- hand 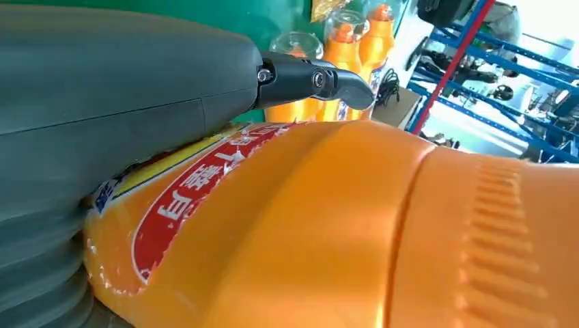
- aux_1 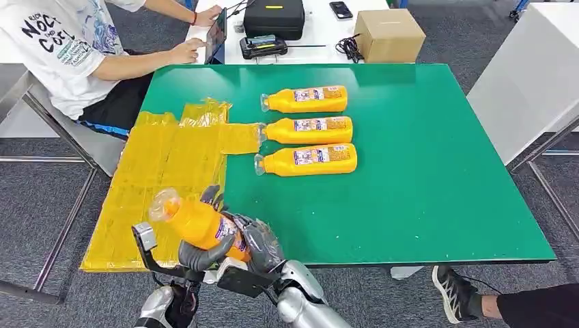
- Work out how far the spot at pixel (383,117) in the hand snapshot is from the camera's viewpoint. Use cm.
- 99 centimetres
